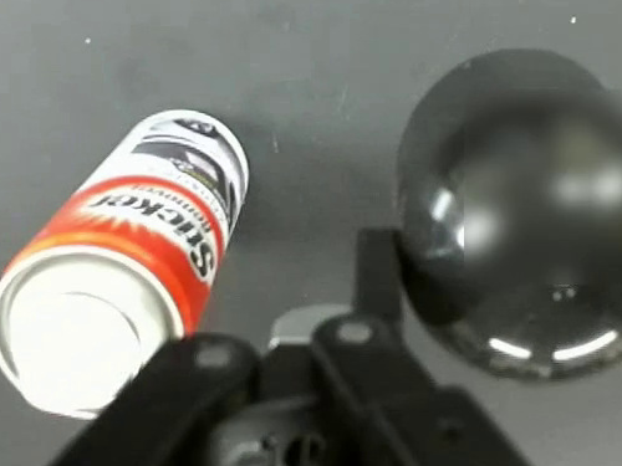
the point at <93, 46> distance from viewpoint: 36.2 centimetres
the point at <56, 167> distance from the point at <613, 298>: 28.1 centimetres
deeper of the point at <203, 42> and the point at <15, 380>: the point at <203, 42>
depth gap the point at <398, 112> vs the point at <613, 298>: 21.5 centimetres
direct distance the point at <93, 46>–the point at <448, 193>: 24.1 centimetres
